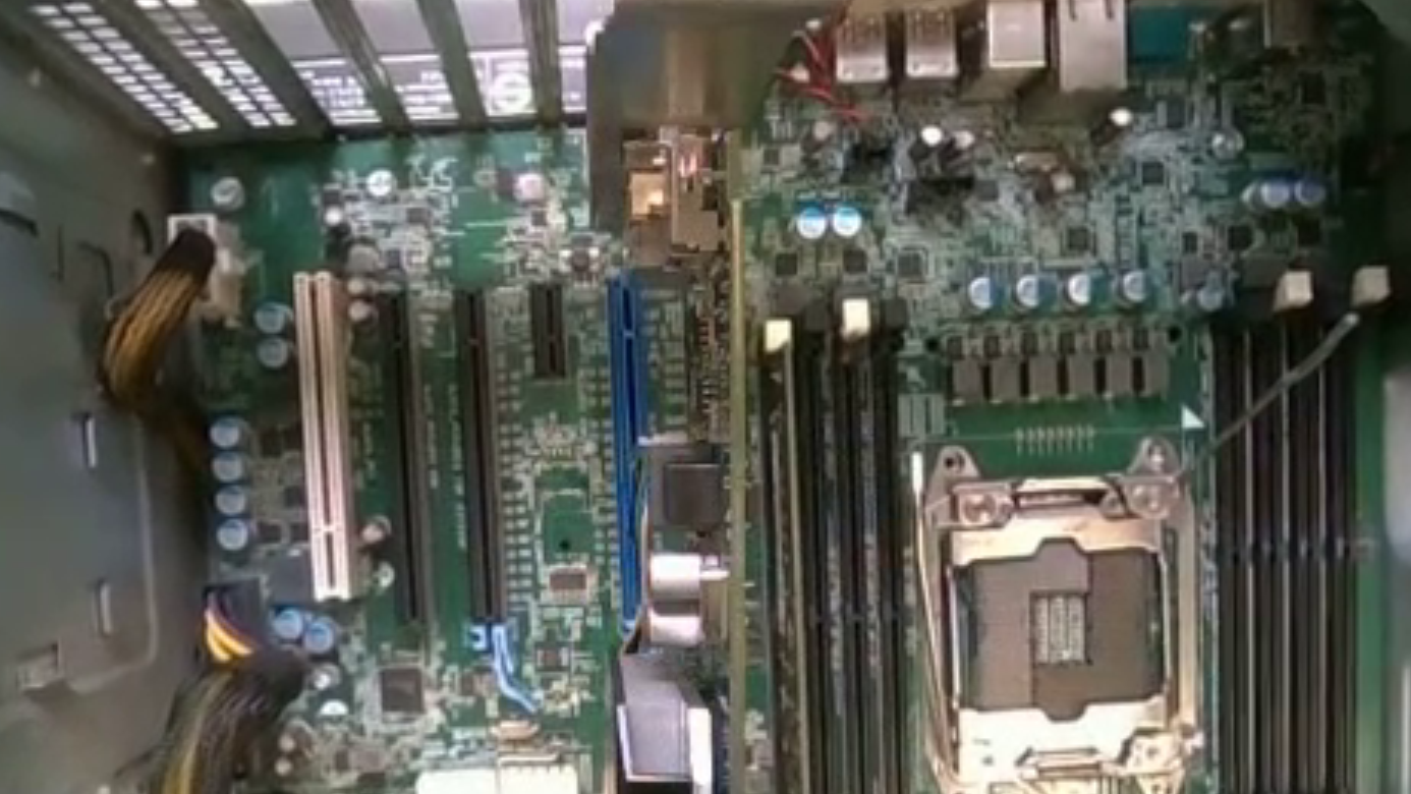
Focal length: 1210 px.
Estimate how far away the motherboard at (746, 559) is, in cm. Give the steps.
Physical size ≈ 32.1 cm
Edges: (216, 565), (1379, 552)
Size in the image = √((1379 - 216)² + (565 - 552)²) = 1163 px
Distance = focal length × physical size / size in the image = 1210 × 32.1 / 1163 = 33.4 cm
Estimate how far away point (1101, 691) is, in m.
0.332
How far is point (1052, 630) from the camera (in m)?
0.331
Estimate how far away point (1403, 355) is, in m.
0.324
